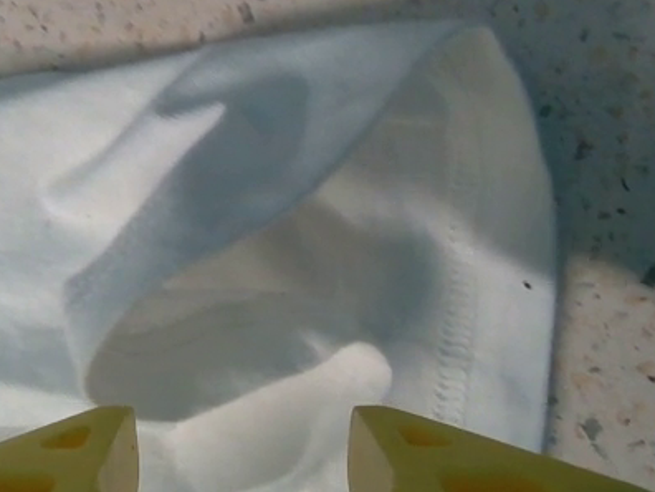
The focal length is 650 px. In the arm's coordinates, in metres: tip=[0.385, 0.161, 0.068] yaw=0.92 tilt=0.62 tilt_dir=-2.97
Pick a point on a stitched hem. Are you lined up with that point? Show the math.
Stitched hem: pixel (462, 323)
Where the gripper would land if lowered straight down: (350, 348)
Offset right in the picture ≈ 0.022 m
Offset up in the picture ≈ 0.007 m
Picture right, in the arm's axes = (cos(yaw), sin(yaw)) = (cos(0.92), sin(0.92)) = (0.606, 0.796)
Picture up, in the arm's axes = (-sin(yaw), cos(yaw)) = (-0.796, 0.606)
Move = offset right · picture right + offset up · picture up = 0.022 · (0.606, 0.796) + 0.007 · (-0.796, 0.606) = (0.008, 0.022) m
Goal = tip + move = (0.385, 0.161) + (0.008, 0.022) = (0.393, 0.183) m
Distance to move = √(0.008² + 0.022²) = 0.023 m
Lined up (within 0.02 m)? 0.023 ≥ 0.02, so no
